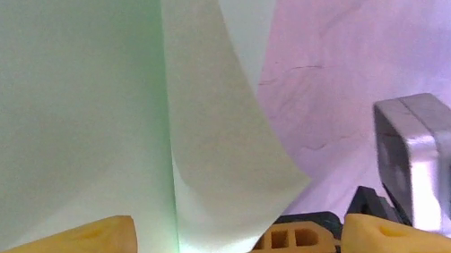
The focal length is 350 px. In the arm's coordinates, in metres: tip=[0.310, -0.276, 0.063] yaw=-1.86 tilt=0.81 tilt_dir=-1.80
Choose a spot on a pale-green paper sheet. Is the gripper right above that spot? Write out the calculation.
Pale-green paper sheet: at (71, 64)
Spot straight below the gripper: (145, 169)
Error right in the picture ≈ -0.018 m
Error up in the picture ≈ 0.042 m
Picture right, in the arm's axes = (cos(yaw), sin(yaw)) = (cos(-1.86), sin(-1.86)) = (-0.285, -0.958)
Picture up, in the arm's axes = (-sin(yaw), cos(yaw)) = (0.958, -0.285)
Move = error right × picture right + error up × picture up = -0.018 × (-0.285, -0.958) + 0.042 × (0.958, -0.285) = (0.045, 0.005) m
New position = tip + move = (0.310, -0.276) + (0.045, 0.005) = (0.355, -0.271) m
Distance to move = √(0.045² + 0.005²) = 0.045 m
Lined up (within 0.02 m)? 0.045 ≥ 0.02, so no
